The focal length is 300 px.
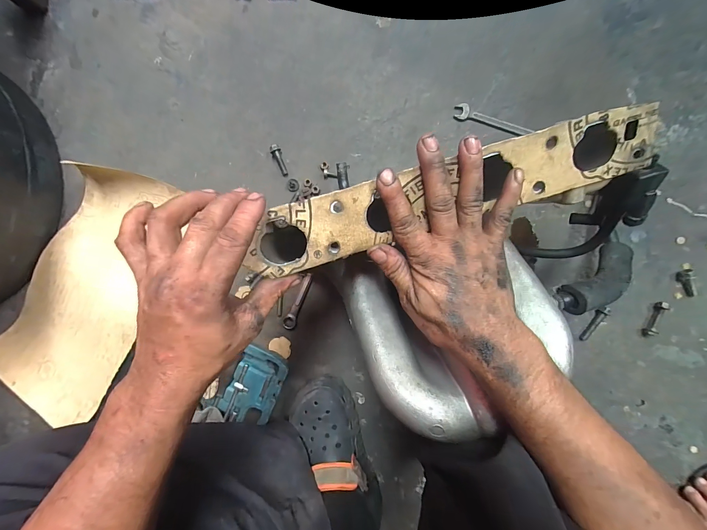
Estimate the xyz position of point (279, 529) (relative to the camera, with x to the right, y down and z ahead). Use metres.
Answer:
(-0.085, 0.304, 0.349)

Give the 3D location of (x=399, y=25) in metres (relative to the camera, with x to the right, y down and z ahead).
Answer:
(0.071, -0.374, 0.473)

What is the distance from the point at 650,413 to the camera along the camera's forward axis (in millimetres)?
468

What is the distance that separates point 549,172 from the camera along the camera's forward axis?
10.20 inches

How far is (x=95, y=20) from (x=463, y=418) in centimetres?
82.3

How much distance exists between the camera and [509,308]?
0.248 metres

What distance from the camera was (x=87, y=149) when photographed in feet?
1.758

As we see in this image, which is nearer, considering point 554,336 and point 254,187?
point 554,336

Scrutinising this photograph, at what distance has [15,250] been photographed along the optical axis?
50.6 centimetres

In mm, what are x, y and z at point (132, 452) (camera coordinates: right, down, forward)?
(-142, 120, 195)

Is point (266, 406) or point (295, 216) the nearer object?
point (295, 216)

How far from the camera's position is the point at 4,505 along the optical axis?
20.4 cm

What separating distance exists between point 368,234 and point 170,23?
55.7cm

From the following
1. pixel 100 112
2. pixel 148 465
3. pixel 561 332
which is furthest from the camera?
pixel 100 112

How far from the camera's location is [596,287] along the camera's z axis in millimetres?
348

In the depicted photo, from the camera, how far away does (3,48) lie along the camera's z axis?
0.543m

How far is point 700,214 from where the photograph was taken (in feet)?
1.470

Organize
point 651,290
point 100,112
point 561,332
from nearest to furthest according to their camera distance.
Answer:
point 561,332, point 651,290, point 100,112

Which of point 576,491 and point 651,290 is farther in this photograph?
point 651,290

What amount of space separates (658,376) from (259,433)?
0.607 meters

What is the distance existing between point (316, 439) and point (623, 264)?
0.487 meters

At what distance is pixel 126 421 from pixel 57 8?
2.410ft

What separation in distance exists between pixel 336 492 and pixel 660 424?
0.507m
